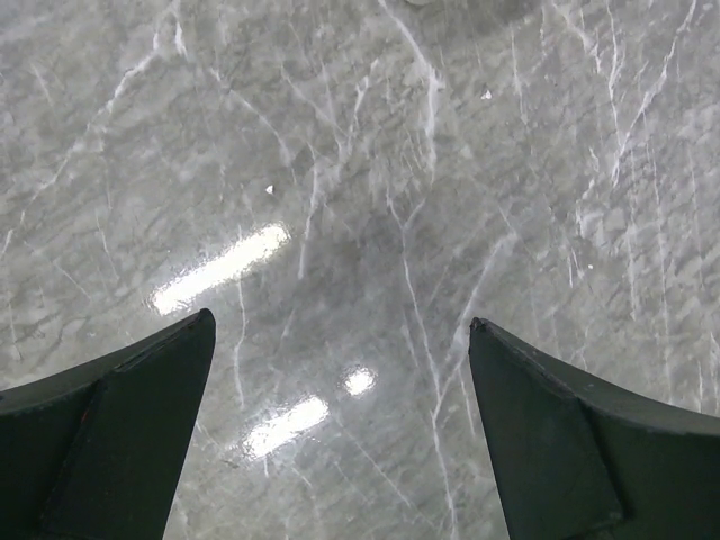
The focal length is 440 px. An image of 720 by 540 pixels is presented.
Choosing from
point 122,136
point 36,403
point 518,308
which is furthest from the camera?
point 518,308

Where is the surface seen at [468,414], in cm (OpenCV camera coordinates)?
(8.6, 11.1, 34.4)

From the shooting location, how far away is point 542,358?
10.4cm

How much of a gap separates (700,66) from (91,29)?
463 millimetres

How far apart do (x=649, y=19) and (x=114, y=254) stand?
1.463 ft

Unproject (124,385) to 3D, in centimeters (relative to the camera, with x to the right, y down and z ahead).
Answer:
(-5.0, 2.4, 9.3)

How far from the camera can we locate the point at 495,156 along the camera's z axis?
0.336m

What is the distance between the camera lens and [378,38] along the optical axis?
0.320m

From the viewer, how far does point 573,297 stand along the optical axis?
0.350 m

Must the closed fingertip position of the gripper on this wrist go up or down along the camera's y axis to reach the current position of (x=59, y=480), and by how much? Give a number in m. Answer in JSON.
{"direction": "down", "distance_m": 0.017}

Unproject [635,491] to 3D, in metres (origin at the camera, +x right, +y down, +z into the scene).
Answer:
(0.038, 0.030, 0.060)

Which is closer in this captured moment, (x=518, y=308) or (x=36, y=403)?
(x=36, y=403)

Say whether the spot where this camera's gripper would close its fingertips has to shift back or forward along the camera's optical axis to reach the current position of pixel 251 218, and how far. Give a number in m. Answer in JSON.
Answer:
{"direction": "forward", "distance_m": 0.166}

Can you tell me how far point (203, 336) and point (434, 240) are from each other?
226 millimetres

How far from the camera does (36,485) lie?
0.069m

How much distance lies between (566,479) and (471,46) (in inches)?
12.95

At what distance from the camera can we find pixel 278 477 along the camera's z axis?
0.327m

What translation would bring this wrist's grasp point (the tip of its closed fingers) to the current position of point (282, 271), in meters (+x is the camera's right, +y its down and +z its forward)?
(-0.049, -0.019, 0.171)

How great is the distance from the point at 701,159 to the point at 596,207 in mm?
102

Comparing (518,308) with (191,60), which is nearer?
(191,60)

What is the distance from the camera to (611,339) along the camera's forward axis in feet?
1.168

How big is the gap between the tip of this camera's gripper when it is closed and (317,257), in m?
0.177

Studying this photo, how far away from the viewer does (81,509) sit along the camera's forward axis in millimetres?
80

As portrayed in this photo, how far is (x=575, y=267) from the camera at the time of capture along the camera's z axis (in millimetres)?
349

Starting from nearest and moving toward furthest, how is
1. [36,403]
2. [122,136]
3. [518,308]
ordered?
[36,403]
[122,136]
[518,308]

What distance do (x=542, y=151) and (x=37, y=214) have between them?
369 millimetres

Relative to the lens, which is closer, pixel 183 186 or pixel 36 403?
pixel 36 403
